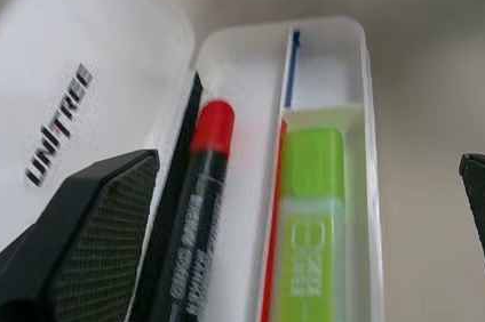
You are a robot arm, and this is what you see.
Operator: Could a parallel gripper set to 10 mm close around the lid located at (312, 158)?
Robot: no
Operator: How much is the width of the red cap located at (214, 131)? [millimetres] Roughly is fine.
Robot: 15 mm
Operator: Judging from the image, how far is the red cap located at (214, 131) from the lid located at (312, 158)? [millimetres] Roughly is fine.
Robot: 44 mm
